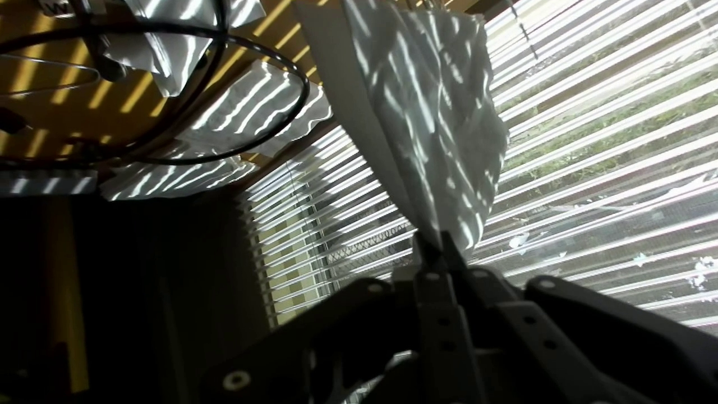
[request] Calculate the distance from point (x=66, y=68) to the tissue at (x=429, y=124). Give it in cm. Leave out the unit.
[reply] 37.2
[request] What's farther from the viewpoint: the tissue at (x=429, y=124) or point (x=280, y=125)?
[reply] point (x=280, y=125)
[request] For this image, determine the depth of point (x=639, y=275). Give it in cm. Leave out the unit.
[reply] 41.0
[request] How far back from the lens is point (x=444, y=90)? Give it in cm. Leave out the unit.
[reply] 16.7
